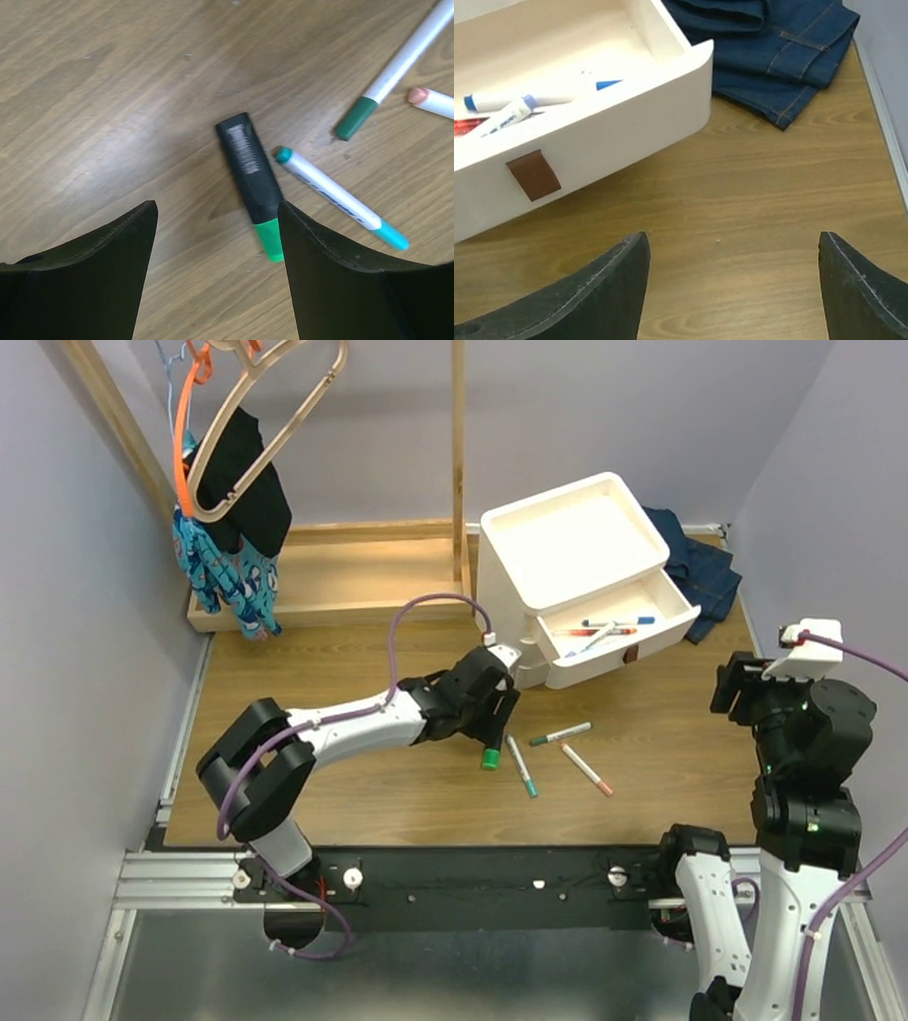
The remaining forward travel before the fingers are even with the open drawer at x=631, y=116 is 137 mm.
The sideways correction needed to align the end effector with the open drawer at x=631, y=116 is 68 mm to the left.
